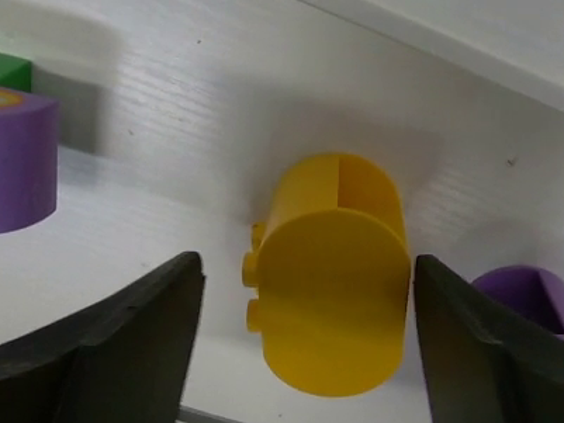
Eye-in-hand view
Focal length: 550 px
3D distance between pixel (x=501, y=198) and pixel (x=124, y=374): 11.2 cm
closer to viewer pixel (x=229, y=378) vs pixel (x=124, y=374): Pixel (x=124, y=374)
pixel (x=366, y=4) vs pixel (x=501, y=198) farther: Pixel (x=501, y=198)
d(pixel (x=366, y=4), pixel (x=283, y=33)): 2.2 cm
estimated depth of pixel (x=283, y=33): 13.8 cm
